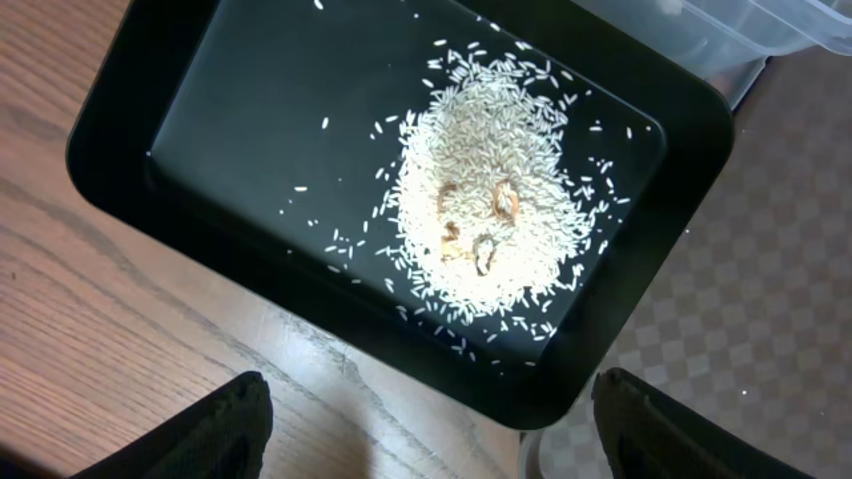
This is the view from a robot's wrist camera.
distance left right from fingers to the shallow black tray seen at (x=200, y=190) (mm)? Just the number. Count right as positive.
-128
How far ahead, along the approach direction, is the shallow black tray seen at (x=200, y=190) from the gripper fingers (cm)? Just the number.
15.7
